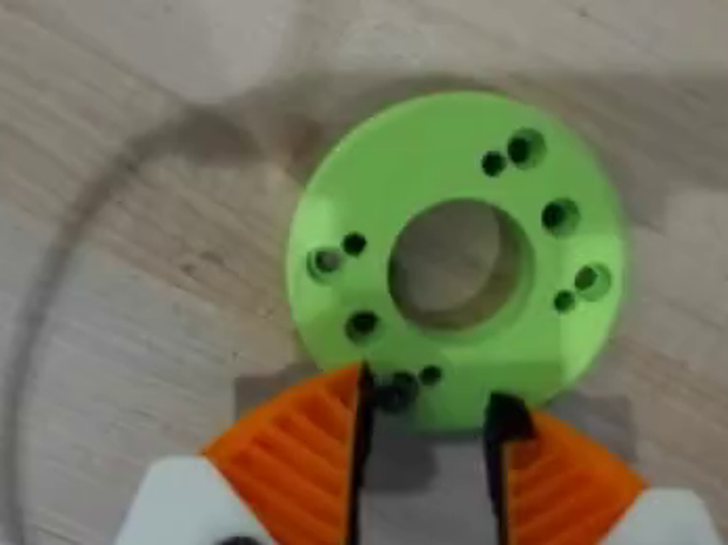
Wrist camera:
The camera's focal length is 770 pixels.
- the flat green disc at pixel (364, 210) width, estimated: 8.5 centimetres.
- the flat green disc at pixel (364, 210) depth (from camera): 18.8 centimetres.
